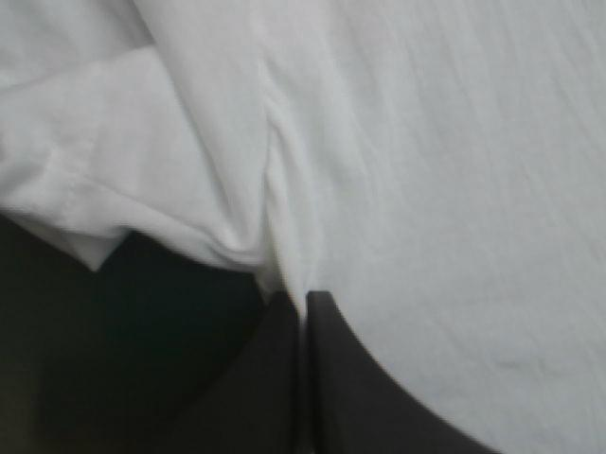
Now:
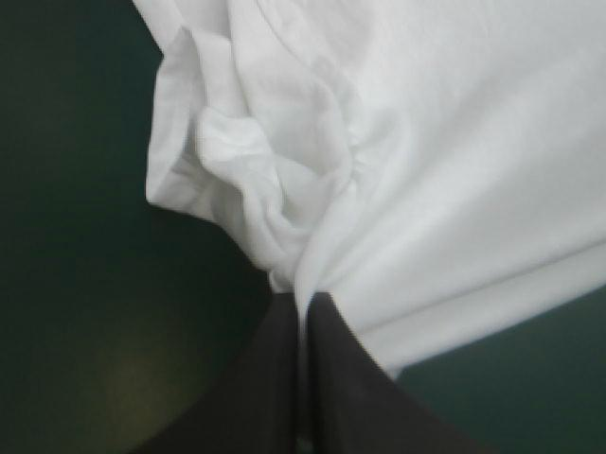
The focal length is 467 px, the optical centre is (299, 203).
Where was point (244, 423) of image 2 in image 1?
on the gripper
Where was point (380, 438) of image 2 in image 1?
on the gripper
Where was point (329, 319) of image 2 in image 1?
on the gripper
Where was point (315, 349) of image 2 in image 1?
on the gripper
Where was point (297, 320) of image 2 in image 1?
on the gripper
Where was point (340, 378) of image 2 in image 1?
on the gripper
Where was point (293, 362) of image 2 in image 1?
on the gripper
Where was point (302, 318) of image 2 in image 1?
on the gripper
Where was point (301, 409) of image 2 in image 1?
on the gripper
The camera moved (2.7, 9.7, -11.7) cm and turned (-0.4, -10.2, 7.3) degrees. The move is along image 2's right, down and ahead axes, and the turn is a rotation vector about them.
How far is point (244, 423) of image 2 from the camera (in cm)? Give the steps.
In image 1: it moves with the camera, so can't triangulate
Depth ~ 6.5 cm
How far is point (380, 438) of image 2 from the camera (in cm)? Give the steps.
In image 1: it moves with the camera, so can't triangulate
Depth ~ 6.0 cm
